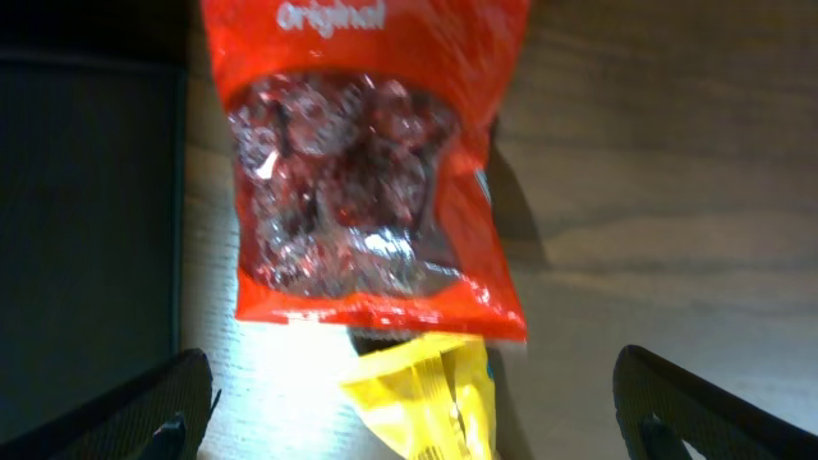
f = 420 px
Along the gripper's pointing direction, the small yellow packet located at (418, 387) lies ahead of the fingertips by 53 millimeters.
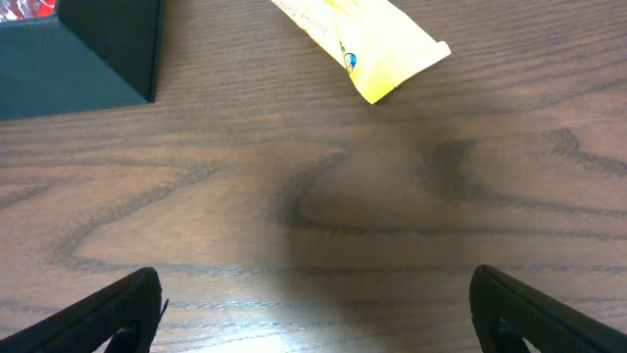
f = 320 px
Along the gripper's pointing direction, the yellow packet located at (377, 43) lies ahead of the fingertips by 131 millimeters.
